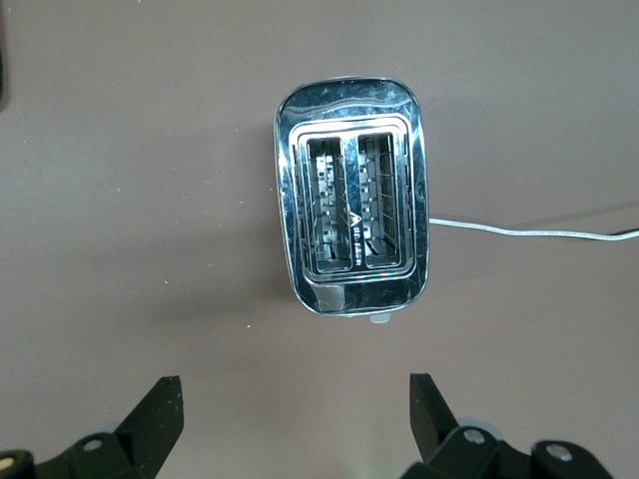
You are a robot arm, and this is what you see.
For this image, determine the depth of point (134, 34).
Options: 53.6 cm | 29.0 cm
53.6 cm
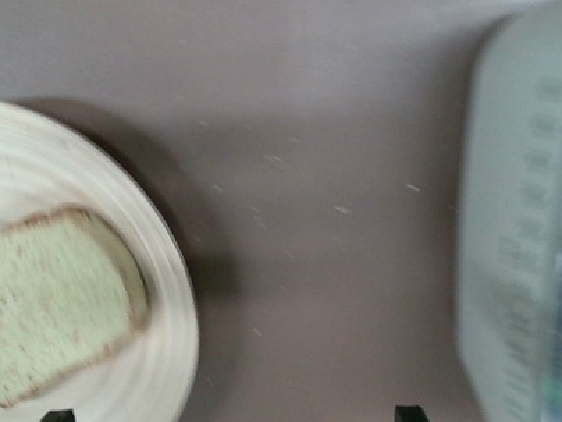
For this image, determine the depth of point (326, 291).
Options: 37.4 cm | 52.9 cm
37.4 cm
